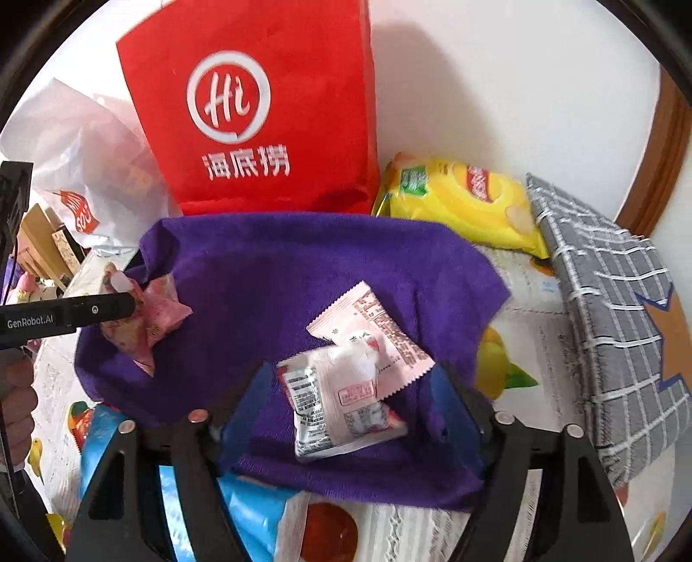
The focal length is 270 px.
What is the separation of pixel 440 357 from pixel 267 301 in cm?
14.4

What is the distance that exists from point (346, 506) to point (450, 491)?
67 millimetres

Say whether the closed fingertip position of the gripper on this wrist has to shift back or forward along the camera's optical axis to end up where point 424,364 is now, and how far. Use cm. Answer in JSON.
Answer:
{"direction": "forward", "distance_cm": 3.4}

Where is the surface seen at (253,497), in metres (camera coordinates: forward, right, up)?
(0.087, -0.044, -0.091)

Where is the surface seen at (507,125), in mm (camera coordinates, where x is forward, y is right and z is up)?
(240, 194, 210)

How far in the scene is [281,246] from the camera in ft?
0.820

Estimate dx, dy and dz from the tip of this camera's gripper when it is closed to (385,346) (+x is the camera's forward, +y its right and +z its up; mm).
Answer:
(37, 20, 3)

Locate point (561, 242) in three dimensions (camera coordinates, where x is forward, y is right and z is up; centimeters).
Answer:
(17.7, 18.4, 4.5)

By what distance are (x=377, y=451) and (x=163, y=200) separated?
0.356 metres

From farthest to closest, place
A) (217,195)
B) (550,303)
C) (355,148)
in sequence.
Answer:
(217,195) > (550,303) > (355,148)

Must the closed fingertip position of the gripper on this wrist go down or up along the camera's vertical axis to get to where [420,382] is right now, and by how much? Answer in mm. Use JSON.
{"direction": "down", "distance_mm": 20}

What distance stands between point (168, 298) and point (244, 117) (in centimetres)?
16.7

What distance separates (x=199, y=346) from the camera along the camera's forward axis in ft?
0.632

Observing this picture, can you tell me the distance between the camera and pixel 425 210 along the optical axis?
0.228 meters

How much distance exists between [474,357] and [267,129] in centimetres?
22.2

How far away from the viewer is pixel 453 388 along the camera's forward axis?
3.44 inches

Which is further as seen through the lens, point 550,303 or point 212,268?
point 212,268

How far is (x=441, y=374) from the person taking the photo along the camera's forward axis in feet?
0.325

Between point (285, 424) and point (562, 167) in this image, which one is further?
point (562, 167)

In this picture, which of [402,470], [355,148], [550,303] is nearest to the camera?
[402,470]

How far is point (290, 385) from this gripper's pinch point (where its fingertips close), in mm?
46

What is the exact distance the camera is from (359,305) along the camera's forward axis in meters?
0.184

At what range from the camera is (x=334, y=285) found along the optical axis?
0.727 ft

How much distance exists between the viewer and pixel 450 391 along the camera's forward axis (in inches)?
3.52

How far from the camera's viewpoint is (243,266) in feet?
0.800

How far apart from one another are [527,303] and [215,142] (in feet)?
1.031

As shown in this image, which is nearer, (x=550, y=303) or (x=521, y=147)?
(x=550, y=303)
